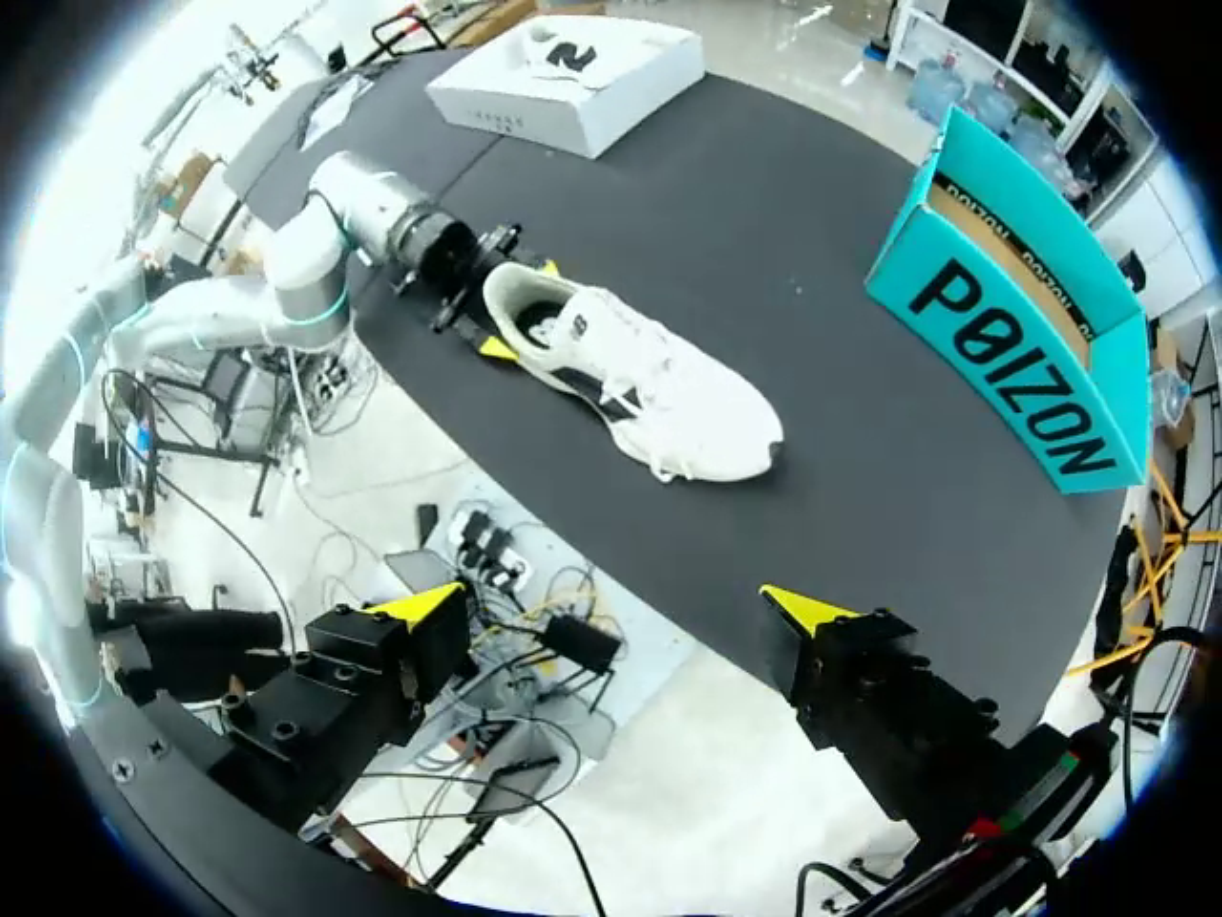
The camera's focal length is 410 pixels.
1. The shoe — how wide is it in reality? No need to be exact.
9 centimetres
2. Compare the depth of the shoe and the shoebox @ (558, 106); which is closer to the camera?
the shoe
